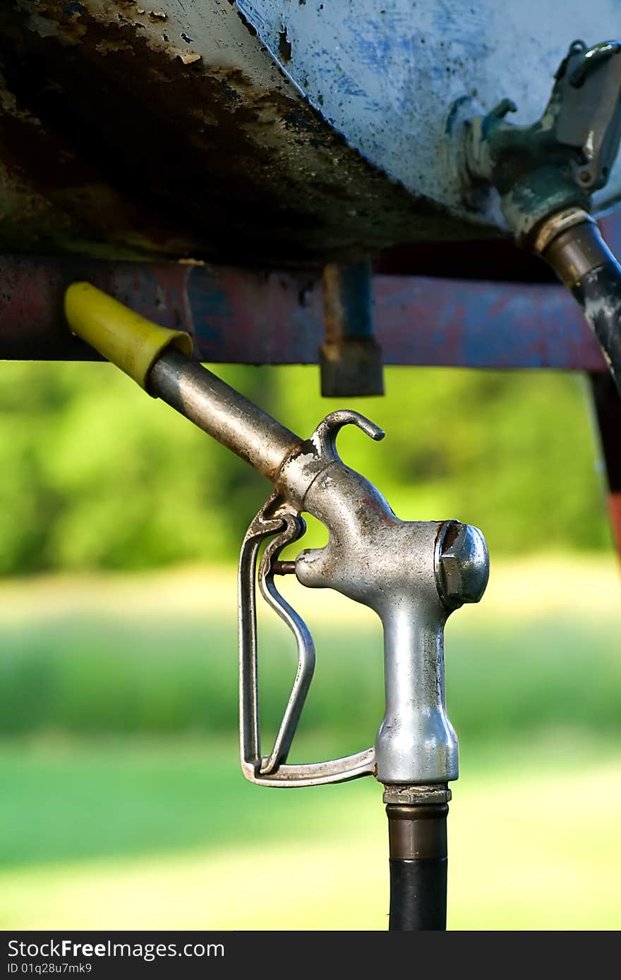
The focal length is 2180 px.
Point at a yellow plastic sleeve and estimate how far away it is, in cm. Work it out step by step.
Pixel: (120, 331)
Edge pixels: (65, 299), (188, 356)
Apparent span = sqrt((188 - 65)^2 + (356 - 299)^2) = 136 px
Actual span ≈ 7.9 cm
Depth = focal length * actual span / apparent span = 2180 * 7.9 / 136 = 126.6 cm
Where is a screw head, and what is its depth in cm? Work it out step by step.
Pixel: (461, 563)
Edge pixels: (461, 523), (461, 605)
Apparent span = 605 - 523 = 82 px
Actual span ≈ 4.3 cm
Depth = focal length * actual span / apparent span = 2180 * 4.3 / 82 = 114.3 cm
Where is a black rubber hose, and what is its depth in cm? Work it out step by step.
Pixel: (418, 866)
Edge pixels: (418, 806), (418, 930)
Apparent span = 930 - 806 = 124 px
Actual span ≈ 6.5 cm
Depth = focal length * actual span / apparent span = 2180 * 6.5 / 124 = 114.3 cm
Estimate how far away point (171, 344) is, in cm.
125.4
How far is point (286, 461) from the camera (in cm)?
119.5
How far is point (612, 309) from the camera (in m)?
1.265
